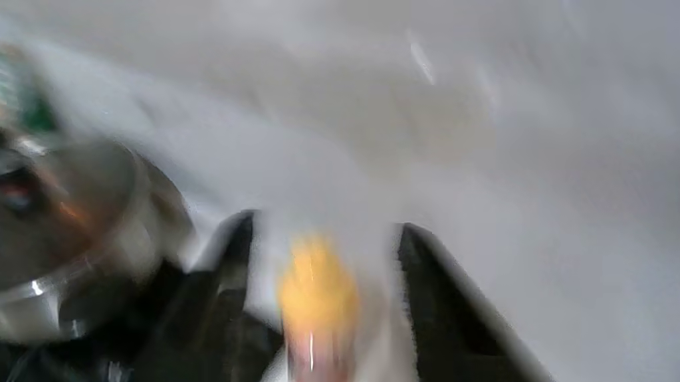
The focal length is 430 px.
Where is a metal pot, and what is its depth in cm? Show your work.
Position in the image: (33, 251)
Edge pixels: (26, 159), (39, 343)
Size in the image = sqrt((39 - 26)^2 + (343 - 159)^2) = 184 px
Actual size ≈ 19.1 cm
Distance = focal length * actual size / size in the image = 430 * 19.1 / 184 = 44.6 cm
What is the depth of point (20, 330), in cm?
42.7
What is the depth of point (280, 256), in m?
0.495
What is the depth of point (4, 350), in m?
0.493
